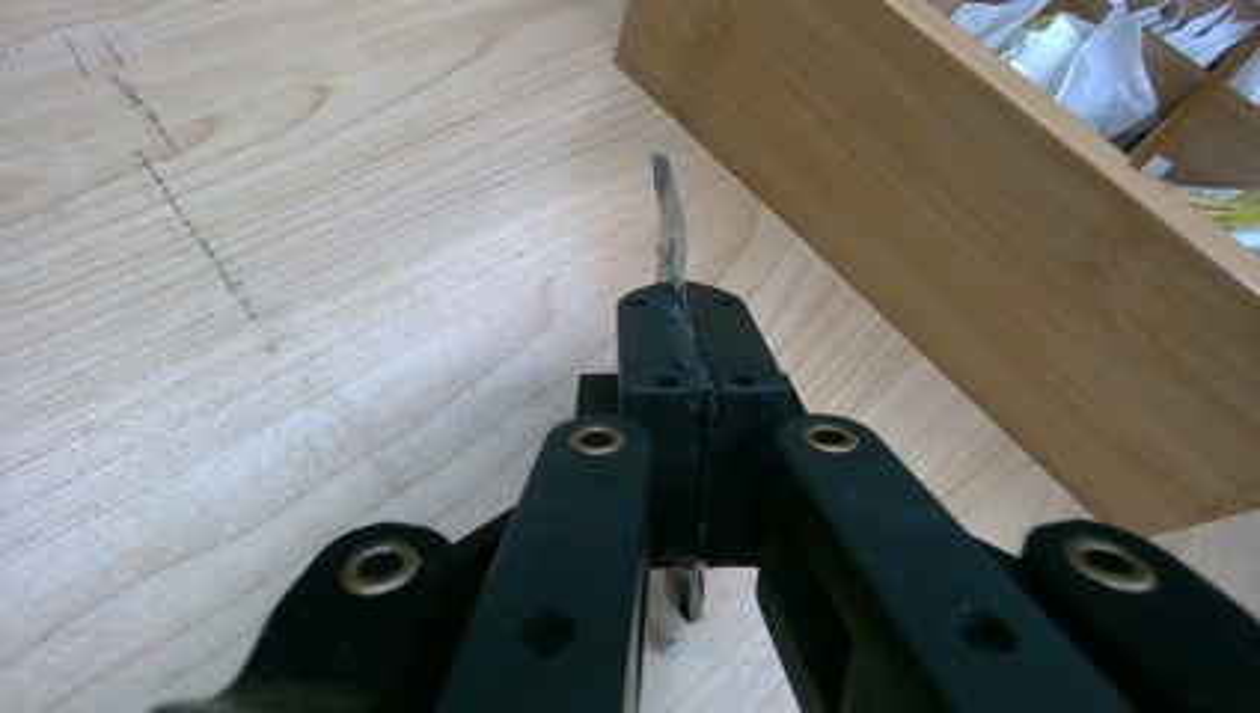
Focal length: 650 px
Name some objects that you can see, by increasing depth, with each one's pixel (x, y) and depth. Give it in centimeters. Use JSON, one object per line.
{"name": "wooden box", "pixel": [1112, 331], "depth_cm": 15.7}
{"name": "white paper packet", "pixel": [1047, 54], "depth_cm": 18.0}
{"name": "white paper packet", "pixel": [1106, 84], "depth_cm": 18.4}

